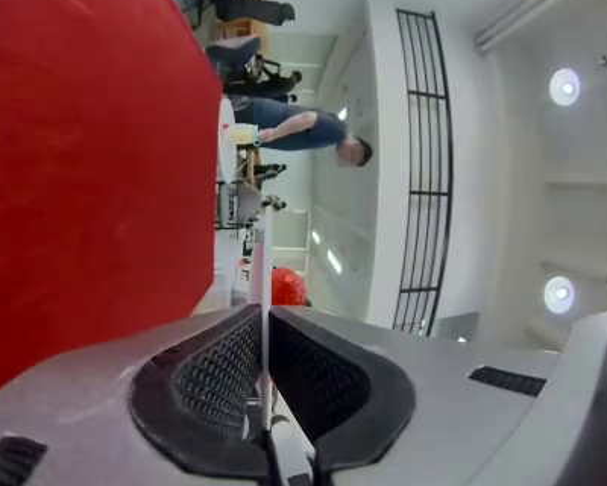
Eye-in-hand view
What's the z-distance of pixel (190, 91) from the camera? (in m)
Around 0.395 meters
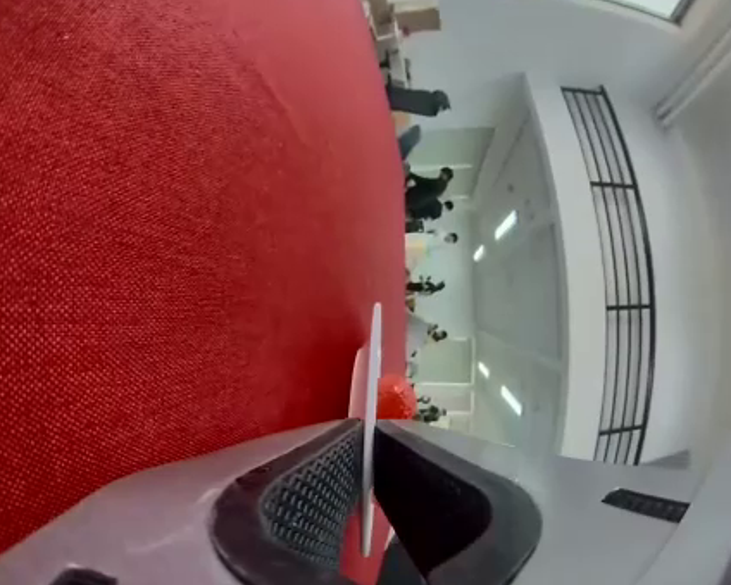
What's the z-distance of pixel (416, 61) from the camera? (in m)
Around 2.563 meters
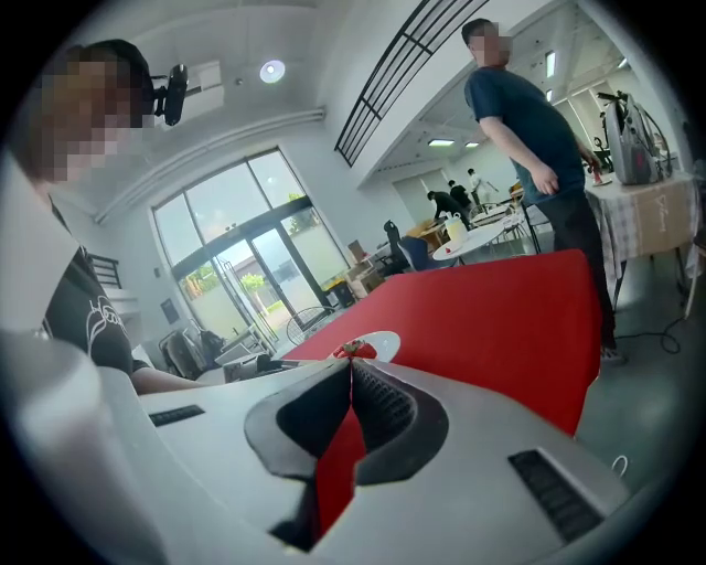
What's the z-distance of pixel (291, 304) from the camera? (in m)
Around 3.416 meters
